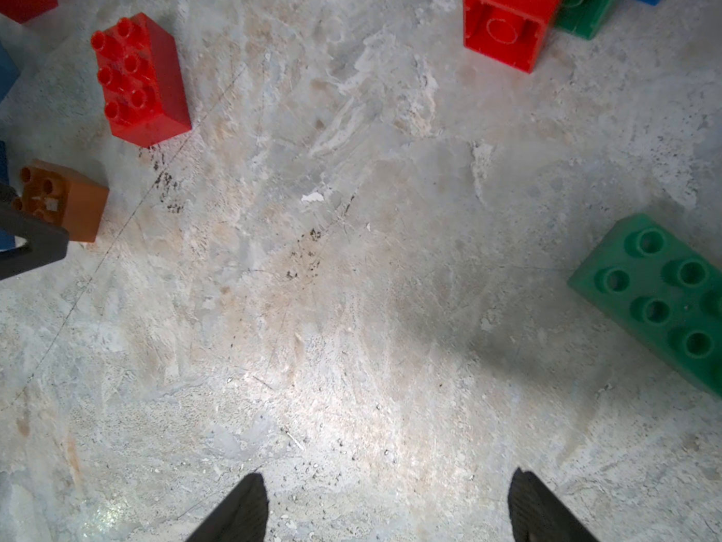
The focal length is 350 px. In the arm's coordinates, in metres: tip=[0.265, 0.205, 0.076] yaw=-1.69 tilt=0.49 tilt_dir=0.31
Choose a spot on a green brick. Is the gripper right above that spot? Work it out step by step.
Green brick: at (652, 285)
Spot straight below the gripper: (412, 404)
Offset right in the image ≈ 0.089 m
Offset up in the image ≈ 0.053 m
Image right, in the arm's axes = (cos(yaw), sin(yaw)) = (cos(-1.69), sin(-1.69)) = (-0.119, -0.993)
Image up, in the arm's axes = (-sin(yaw), cos(yaw)) = (0.993, -0.119)
Move = offset right × image right + offset up × image up = 0.089 × (-0.119, -0.993) + 0.053 × (0.993, -0.119) = (0.042, -0.095) m
Goal = tip + move = (0.265, 0.205) + (0.042, -0.095) = (0.307, 0.110) m
Length of the move = √(0.042² + (-0.095)²) = 0.104 m
Lined up (within 0.02 m)? 0.104 ≥ 0.02, so no
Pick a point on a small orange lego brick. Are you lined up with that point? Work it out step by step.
Small orange lego brick: at (66, 198)
Spot straight below the gripper: (412, 404)
Offset right in the image ≈ -0.182 m
Offset up in the image ≈ 0.094 m
Image right, in the arm's axes = (cos(yaw), sin(yaw)) = (cos(-1.69), sin(-1.69)) = (-0.119, -0.993)
Image up, in the arm's axes = (-sin(yaw), cos(yaw)) = (0.993, -0.119)
Move = offset right × image right + offset up × image up = -0.182 × (-0.119, -0.993) + 0.094 × (0.993, -0.119) = (0.115, 0.170) m
Goal = tip + move = (0.265, 0.205) + (0.115, 0.170) = (0.380, 0.375) m
Length of the move = √(0.115² + 0.170²) = 0.205 m
Lined up (within 0.02 m)? 0.205 ≥ 0.02, so no
